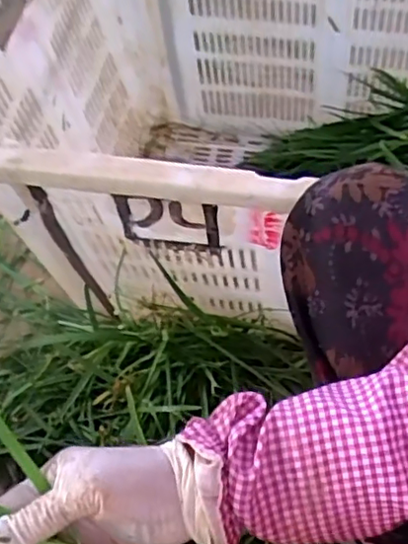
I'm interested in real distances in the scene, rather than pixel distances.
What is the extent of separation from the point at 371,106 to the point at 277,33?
17.4cm

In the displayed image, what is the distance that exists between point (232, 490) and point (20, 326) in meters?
0.604

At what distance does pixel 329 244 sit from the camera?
1.262 feet

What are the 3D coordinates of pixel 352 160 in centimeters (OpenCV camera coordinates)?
(21.6, -15.3, 87.3)

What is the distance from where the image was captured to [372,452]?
0.314 meters

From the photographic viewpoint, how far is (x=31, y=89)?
73.2 centimetres

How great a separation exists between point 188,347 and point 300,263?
10.40 inches

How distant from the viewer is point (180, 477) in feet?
1.040

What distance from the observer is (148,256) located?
628 millimetres

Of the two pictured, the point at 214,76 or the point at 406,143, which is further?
the point at 214,76

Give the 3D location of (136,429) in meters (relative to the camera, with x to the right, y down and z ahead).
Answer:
(-0.072, 0.173, 0.631)

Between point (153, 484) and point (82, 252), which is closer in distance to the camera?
point (153, 484)

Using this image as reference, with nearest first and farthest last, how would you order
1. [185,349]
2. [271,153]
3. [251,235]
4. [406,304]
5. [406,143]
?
[406,304] < [251,235] < [185,349] < [406,143] < [271,153]

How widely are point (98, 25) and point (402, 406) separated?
2.339ft

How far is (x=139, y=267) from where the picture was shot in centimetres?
65.4

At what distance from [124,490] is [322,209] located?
8.46 inches

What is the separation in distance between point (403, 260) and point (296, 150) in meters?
0.558

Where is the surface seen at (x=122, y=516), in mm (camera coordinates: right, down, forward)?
(-45, 135, 311)

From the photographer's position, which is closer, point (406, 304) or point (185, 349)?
point (406, 304)

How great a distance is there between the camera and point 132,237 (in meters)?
0.604

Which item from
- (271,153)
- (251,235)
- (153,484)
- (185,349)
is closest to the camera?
(153,484)

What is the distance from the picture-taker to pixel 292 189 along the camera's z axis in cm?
47.8

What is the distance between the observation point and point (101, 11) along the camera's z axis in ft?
2.894
